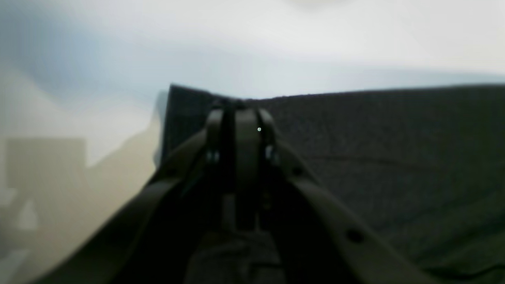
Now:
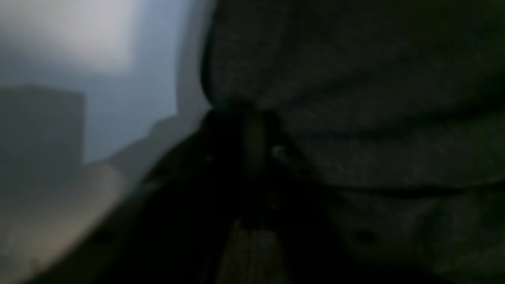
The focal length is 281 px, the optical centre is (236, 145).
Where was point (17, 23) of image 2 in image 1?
[63, 254]
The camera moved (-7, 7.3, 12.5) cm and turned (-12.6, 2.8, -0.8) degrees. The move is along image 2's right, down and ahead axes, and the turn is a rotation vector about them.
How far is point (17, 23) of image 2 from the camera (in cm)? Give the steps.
Same point in image 1: (63, 254)
Lens distortion: small
Corrected for the turn = (63, 254) rotated by (12.6, -2.8, 0.8) degrees = (53, 187)
Disparity in y = 187 - 23 = 164 px
Pixels from centre = 187 - 145 = 42 px
Depth = (focal length × move down - pixels from centre × move ahead) / disparity = (281 × 7.3 - 42 × 12.5) / 164 = (2051.3 - 525) / 164 = 1526.3 / 164 = 9.3 cm
